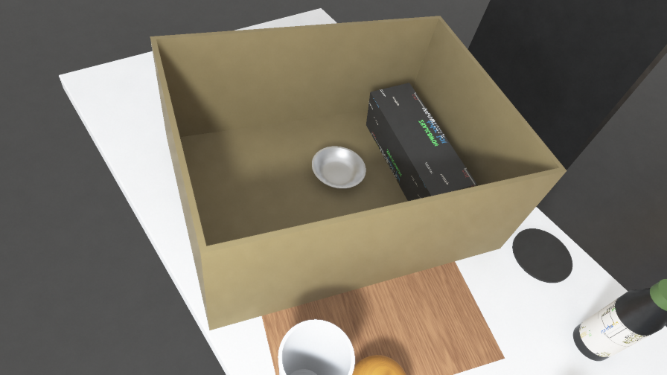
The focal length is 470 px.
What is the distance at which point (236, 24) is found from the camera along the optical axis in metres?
2.08

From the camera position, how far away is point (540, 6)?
1510mm

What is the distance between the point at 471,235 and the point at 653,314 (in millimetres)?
199

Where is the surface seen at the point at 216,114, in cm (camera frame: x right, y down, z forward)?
(-16.8, -10.4, 67.3)

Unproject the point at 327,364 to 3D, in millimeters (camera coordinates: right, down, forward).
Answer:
(-6, 180, 477)

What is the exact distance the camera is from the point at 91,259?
4.279 feet

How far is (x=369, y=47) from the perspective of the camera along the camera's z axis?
0.68 metres

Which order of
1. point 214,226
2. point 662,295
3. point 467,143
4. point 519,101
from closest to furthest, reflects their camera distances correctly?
point 662,295 → point 214,226 → point 467,143 → point 519,101

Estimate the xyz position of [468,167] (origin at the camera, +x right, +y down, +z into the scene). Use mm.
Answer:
(195, -28, 678)

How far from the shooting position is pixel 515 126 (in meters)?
0.58

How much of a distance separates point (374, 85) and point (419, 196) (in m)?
0.21

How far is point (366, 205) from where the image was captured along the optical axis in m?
0.66

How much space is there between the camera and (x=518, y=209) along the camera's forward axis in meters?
0.56

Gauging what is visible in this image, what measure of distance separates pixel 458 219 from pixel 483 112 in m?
0.18

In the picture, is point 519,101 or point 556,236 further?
point 519,101

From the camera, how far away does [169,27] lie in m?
1.99

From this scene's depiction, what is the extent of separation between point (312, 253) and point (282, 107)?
0.31m

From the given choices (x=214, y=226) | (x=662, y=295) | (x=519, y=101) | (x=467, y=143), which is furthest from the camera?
(x=519, y=101)

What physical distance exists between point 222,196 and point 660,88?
8.169ft

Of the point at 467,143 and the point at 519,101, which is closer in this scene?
the point at 467,143

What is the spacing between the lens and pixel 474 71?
62.7 cm

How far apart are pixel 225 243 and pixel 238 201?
236 millimetres
